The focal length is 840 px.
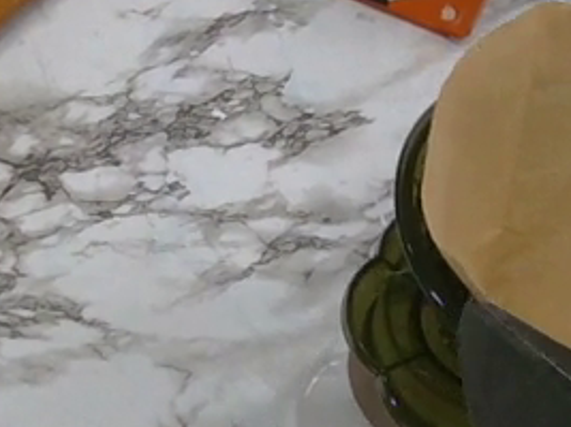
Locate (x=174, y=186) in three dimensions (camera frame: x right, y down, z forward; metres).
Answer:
(-0.062, -0.015, 0.461)

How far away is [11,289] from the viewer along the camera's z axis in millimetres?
414

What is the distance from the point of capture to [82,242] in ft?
1.42

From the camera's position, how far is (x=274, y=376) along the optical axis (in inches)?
16.35

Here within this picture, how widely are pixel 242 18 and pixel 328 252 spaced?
17.1cm

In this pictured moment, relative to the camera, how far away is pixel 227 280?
437 millimetres

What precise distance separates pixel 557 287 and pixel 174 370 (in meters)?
0.25

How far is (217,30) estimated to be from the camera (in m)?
0.52

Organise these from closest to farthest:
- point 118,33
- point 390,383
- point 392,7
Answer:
point 390,383 → point 118,33 → point 392,7

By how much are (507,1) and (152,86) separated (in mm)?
257

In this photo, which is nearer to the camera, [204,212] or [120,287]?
[120,287]

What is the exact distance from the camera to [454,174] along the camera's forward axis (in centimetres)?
20.4

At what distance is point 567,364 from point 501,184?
92mm

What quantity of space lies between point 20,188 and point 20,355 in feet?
0.31

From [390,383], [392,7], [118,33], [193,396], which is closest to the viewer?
[390,383]

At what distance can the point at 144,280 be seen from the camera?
429 millimetres

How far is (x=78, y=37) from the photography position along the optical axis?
19.76 inches

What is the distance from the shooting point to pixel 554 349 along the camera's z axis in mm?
121

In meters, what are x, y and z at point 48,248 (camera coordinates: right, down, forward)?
(-0.123, 0.018, 0.429)

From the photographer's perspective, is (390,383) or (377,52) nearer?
(390,383)

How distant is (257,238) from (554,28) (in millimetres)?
257

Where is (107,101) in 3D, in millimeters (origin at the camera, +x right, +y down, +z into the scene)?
(-103, -65, 482)

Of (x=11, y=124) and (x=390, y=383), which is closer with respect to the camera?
(x=390, y=383)
